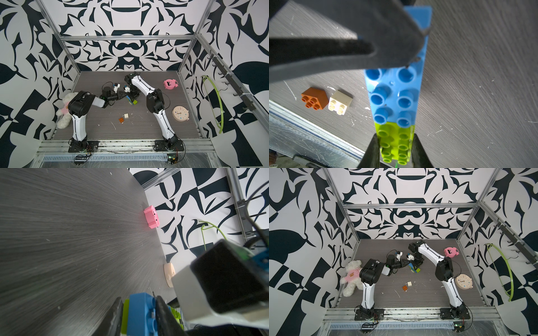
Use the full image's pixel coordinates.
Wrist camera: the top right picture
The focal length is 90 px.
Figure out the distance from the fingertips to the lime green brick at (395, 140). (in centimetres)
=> 1.7 centimetres
